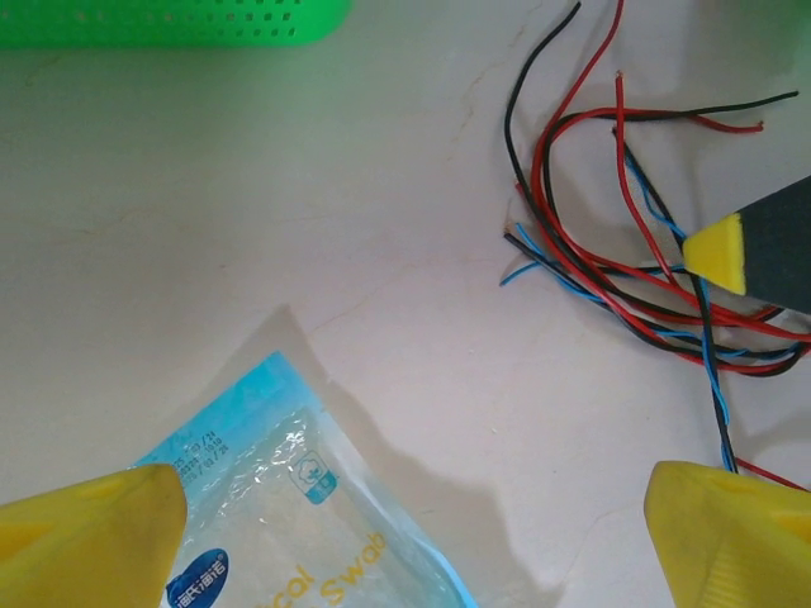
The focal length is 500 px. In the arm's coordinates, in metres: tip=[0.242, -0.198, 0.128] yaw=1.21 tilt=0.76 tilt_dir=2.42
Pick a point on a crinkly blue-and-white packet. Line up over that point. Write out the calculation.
Crinkly blue-and-white packet: at (294, 528)
Spot straight below the gripper: (328, 460)
Error right in the image ≈ -0.011 m
Error up in the image ≈ -0.024 m
Image right, in the arm's axes = (cos(yaw), sin(yaw)) = (cos(1.21), sin(1.21)) = (0.353, 0.936)
Image up, in the arm's axes = (-sin(yaw), cos(yaw)) = (-0.936, 0.353)
Move = error right · image right + error up · image up = -0.011 · (0.353, 0.936) + (-0.024) · (-0.936, 0.353) = (0.019, -0.019) m
New position = tip + move = (0.242, -0.198) + (0.019, -0.019) = (0.261, -0.217) m
Distance to move = √(0.019² + (-0.019)²) = 0.027 m
Lined up to begin with (within 0.02 m)? 0.027 ≥ 0.02, so no
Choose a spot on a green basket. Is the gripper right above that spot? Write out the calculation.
Green basket: at (29, 22)
Spot straight below the gripper: (328, 460)
Error right in the image ≈ -0.111 m
Error up in the image ≈ 0.150 m
Image right, in the arm's axes = (cos(yaw), sin(yaw)) = (cos(1.21), sin(1.21)) = (0.353, 0.936)
Image up, in the arm's axes = (-sin(yaw), cos(yaw)) = (-0.936, 0.353)
Move = error right · image right + error up · image up = -0.111 · (0.353, 0.936) + 0.150 · (-0.936, 0.353) = (-0.180, -0.051) m
New position = tip + move = (0.242, -0.198) + (-0.180, -0.051) = (0.062, -0.249) m
Distance to move = √((-0.180)² + (-0.051)²) = 0.187 m
Lined up (within 0.02 m)? 0.187 ≥ 0.02, so no
